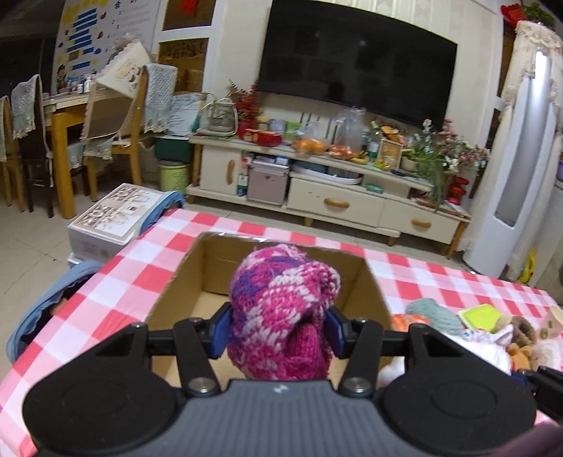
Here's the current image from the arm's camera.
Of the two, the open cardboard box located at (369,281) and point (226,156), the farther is point (226,156).
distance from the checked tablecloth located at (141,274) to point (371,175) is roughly 119.4 centimetres
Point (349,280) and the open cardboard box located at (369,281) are 4.6 centimetres apart.
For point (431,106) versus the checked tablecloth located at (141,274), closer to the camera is the checked tablecloth located at (141,274).
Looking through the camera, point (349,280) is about 31.3 centimetres away.
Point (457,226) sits 125.2 centimetres from the camera.
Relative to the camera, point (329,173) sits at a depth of 129.7 centimetres.
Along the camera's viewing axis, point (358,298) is 28.9 centimetres out.
